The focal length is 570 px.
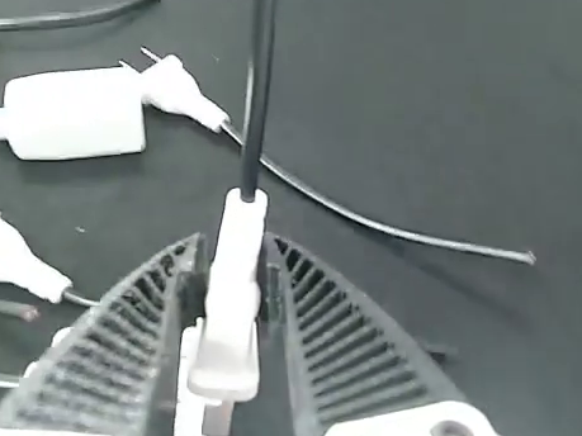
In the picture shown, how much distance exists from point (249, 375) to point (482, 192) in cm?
13.4

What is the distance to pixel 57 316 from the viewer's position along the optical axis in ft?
0.592

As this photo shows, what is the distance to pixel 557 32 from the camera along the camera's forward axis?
10.91 inches

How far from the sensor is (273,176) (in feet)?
0.707

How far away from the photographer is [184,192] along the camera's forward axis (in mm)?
208

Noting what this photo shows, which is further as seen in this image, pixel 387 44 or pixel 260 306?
pixel 387 44

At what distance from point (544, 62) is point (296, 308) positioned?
21.4 cm

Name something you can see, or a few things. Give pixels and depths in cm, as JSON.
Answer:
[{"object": "loose plug", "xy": [183, 90], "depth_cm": 22.4}, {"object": "white two-prong plug", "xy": [228, 306], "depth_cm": 12.4}]

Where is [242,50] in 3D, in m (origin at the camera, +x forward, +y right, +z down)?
(0.251, -0.021, -0.075)

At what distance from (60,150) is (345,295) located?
13.9 centimetres

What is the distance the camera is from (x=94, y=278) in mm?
188

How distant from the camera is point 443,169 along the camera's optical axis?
226 millimetres

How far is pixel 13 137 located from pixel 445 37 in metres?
0.192

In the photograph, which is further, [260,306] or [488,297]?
[488,297]

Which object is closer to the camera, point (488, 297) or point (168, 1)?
point (488, 297)

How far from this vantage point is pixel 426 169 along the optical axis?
0.738 ft

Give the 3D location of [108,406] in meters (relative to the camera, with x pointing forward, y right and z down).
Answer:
(0.088, -0.027, 0.028)

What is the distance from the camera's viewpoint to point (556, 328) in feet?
0.636
